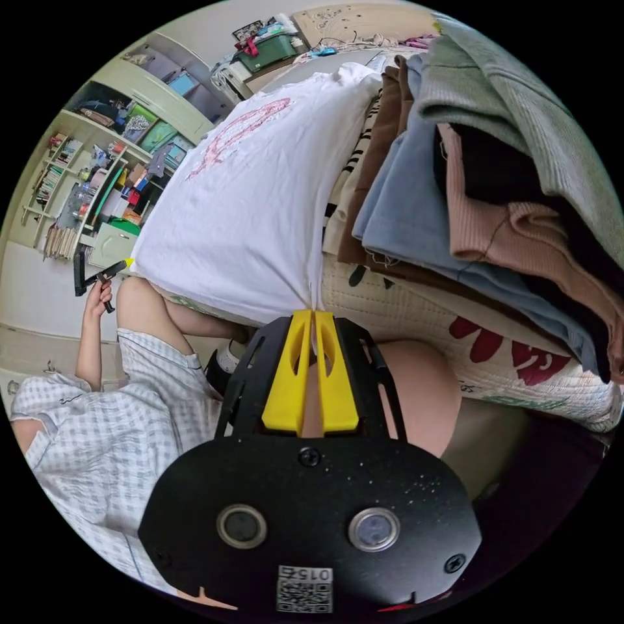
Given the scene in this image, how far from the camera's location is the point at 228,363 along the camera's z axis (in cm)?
77.8
